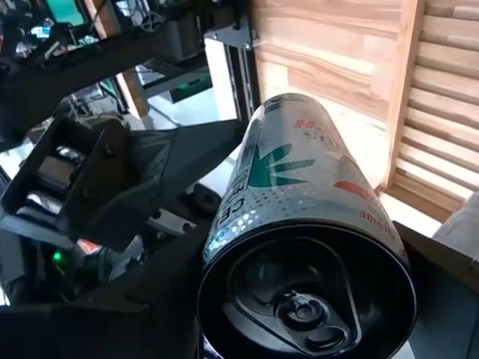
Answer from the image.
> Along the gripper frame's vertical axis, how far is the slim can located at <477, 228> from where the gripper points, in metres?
0.107 down
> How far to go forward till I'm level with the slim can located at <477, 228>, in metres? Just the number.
0.206
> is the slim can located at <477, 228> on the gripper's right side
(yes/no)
yes
